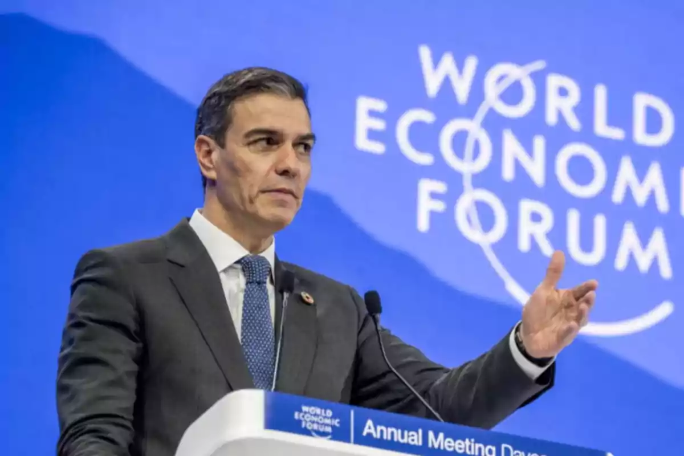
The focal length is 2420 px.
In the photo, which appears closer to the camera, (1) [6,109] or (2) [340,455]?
(2) [340,455]

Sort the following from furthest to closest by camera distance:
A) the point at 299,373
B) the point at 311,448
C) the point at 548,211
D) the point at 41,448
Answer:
the point at 548,211
the point at 41,448
the point at 299,373
the point at 311,448

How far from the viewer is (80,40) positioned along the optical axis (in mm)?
6449

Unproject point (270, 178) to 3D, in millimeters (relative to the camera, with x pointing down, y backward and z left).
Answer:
(-107, -5215, 154)

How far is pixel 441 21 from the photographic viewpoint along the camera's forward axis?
7391 millimetres

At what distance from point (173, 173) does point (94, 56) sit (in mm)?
378

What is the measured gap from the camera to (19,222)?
6.09 meters

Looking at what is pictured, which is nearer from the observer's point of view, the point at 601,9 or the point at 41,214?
the point at 41,214

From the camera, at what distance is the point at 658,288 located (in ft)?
24.3

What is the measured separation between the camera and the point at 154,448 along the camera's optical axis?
452 centimetres

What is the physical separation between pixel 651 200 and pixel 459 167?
30.5 inches

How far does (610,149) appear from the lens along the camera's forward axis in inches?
297

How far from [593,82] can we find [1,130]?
7.31ft

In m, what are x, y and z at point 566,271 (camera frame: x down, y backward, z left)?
(0.13, -7.18, -0.67)

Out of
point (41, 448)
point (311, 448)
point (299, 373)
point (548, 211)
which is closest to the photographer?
point (311, 448)

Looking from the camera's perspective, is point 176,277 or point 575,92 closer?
point 176,277

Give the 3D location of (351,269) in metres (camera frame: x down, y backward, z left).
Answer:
(0.11, -6.71, -0.03)

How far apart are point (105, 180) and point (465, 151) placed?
1314 mm

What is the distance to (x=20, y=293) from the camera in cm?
601

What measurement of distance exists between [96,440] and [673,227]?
3.72 metres

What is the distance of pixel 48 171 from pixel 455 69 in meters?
1.57

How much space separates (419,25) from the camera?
7316 mm

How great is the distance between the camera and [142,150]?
6.41 meters
